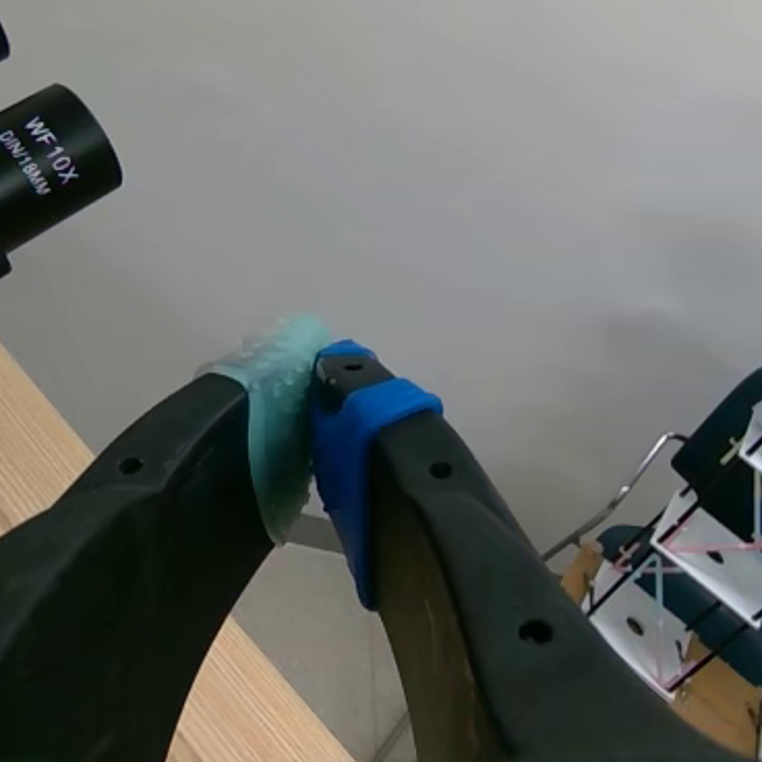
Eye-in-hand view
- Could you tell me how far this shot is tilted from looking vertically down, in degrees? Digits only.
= 55
